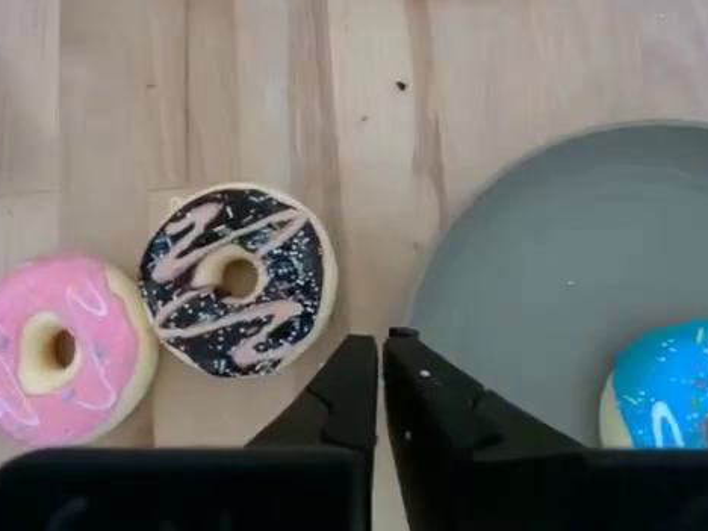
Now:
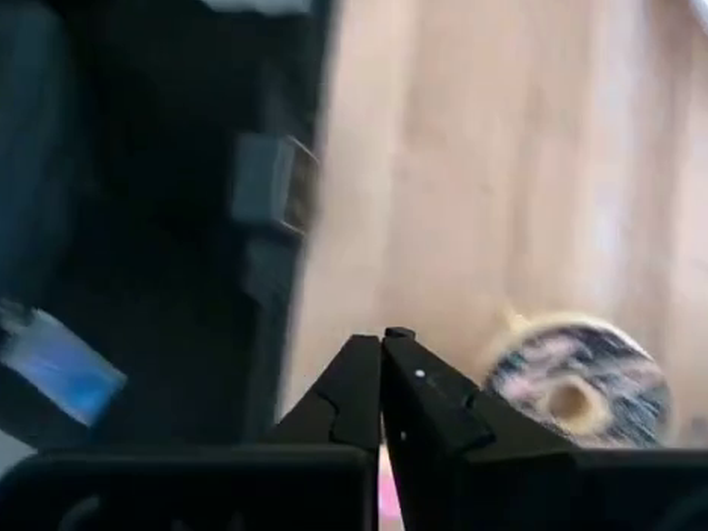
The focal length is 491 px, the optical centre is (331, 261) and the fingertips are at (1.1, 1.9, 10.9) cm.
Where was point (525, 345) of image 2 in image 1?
[170, 221]
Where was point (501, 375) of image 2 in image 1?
[153, 260]
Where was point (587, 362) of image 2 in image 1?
[230, 223]
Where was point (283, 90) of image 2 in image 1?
out of view
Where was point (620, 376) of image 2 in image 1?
[263, 230]
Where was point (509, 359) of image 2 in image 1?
[155, 239]
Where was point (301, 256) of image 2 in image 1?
out of view
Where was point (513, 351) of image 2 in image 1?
[159, 230]
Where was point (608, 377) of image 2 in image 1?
[253, 234]
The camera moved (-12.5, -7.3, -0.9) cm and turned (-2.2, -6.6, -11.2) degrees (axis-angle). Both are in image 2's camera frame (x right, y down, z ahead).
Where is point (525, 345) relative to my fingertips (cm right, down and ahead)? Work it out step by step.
In image 1: (170, 221)
Lens distortion: small
With the camera's turn undone = (170, 221) rotated by (2.2, 6.6, 11.2) degrees = (242, 179)
Disparity in x = 242 - 525 = -283 px
Pixels from centre = 242 - 331 = -89 px
Depth = (focal length × move right - pixels from centre × move ahead) / disparity = (491 × (-12.5) - (-89) × (-0.9)) / (-283) = (-6137.5 - 80.1) / (-283) = -6217.6 / (-283) = 22.0 cm
Right of the camera = (x - centre x) × depth / focal length = (525 - 331) × 22.0 / 491 = 8.7 cm
Down from the camera = (y - centre y) × depth / focal length = (345 - 261) × 22.0 / 491 = 3.8 cm
Offset = (right, down, depth) - fingertips = (8.7, 3.8, 22.0) - (1.1, 1.9, 10.9) = (7.6, 1.9, 11.1) cm
Between the fingers? no
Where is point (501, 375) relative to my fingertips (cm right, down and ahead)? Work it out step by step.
In image 1: (153, 260)
Lens distortion: small
With the camera's turn undone = (153, 260) rotated by (2.2, 6.6, 11.2) degrees = (219, 214)
Disparity in x = 219 - 501 = -282 px
Pixels from centre = 219 - 331 = -112 px
Depth = (focal length × move right - pixels from centre × move ahead) / disparity = (491 × (-12.5) - (-112) × (-0.9)) / (-282) = (-6137.5 - 100.8) / (-282) = -6238.3 / (-282) = 22.1 cm
Right of the camera = (x - centre x) × depth / focal length = (501 - 331) × 22.1 / 491 = 7.7 cm
Down from the camera = (y - centre y) × depth / focal length = (375 - 261) × 22.1 / 491 = 5.1 cm
Offset = (right, down, depth) - fingertips = (7.7, 5.1, 22.1) - (1.1, 1.9, 10.9) = (6.6, 3.2, 11.2) cm
Between the fingers? no
